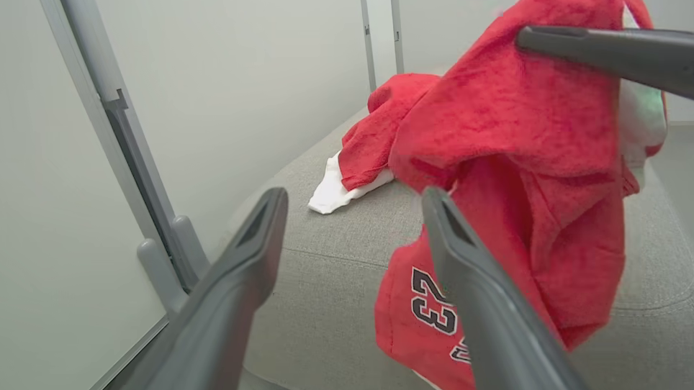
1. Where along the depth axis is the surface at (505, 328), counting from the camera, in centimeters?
6.1 cm
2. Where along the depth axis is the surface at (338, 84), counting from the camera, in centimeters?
128.9 cm
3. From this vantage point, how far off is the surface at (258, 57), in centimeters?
89.1 cm
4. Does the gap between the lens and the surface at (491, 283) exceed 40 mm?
yes
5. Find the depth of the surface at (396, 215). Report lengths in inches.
15.5 in
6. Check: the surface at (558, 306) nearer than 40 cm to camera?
yes
